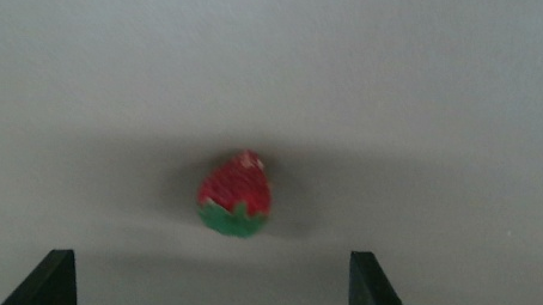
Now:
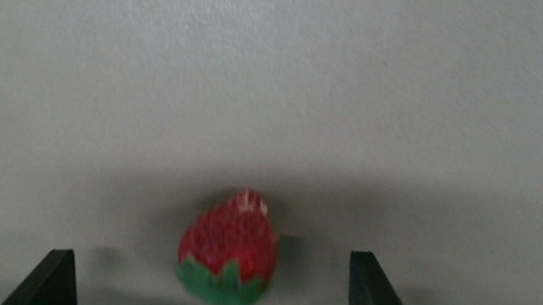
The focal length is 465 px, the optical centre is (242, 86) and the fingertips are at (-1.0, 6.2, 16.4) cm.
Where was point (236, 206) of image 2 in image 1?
[240, 163]
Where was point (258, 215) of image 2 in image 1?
[257, 169]
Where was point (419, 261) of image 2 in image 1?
[377, 206]
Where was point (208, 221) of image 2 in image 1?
[221, 174]
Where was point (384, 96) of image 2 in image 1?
[349, 78]
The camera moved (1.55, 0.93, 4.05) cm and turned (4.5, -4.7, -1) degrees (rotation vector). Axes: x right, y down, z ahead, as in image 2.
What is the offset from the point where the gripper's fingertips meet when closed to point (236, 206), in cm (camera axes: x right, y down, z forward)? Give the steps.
Same point in image 1: (240, 163)
Lens distortion: small
Without the rotation = (240, 163) rotated by (-4.5, 4.7, 1) degrees = (277, 202)
Disparity in x = 277 - 236 = 41 px
Pixels from centre = 277 - 242 = 35 px
Depth = (focal length * move right - pixels from centre * move ahead) / disparity = (465 * 1.55 - 35 * 4.05) / 41 = (720.75 - 141.75) / 41 = 579 / 41 = 14.1 cm
Right of the camera = (x - centre x) * depth / focal length = (236 - 242) * 14.1 / 465 = -0.2 cm
Down from the camera = (y - centre y) * depth / focal length = (206 - 86) * 14.1 / 465 = 3.6 cm
From the fingertips = (right, down, depth) - fingertips = (-0.2, 3.6, 14.1) - (-1.0, 6.2, 16.4) = (0.8, -2.6, -2.3) cm
Would closing now pinch that exact spot? no
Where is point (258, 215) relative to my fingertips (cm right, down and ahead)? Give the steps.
Same point in image 1: (257, 169)
Lens distortion: small
Without the rotation = (257, 169) rotated by (-4.5, 4.7, 1) degrees = (294, 209)
Disparity in x = 294 - 258 = 36 px
Pixels from centre = 294 - 242 = 52 px
Depth = (focal length * move right - pixels from centre * move ahead) / disparity = (465 * 1.55 - 52 * 4.05) / 36 = (720.75 - 210.6) / 36 = 510.15 / 36 = 14.2 cm
Right of the camera = (x - centre x) * depth / focal length = (258 - 242) * 14.2 / 465 = 0.5 cm
Down from the camera = (y - centre y) * depth / focal length = (215 - 86) * 14.2 / 465 = 3.9 cm
From the fingertips = (right, down, depth) - fingertips = (0.5, 3.9, 14.2) - (-1.0, 6.2, 16.4) = (1.5, -2.3, -2.2) cm
Would closing now pinch that exact spot? no
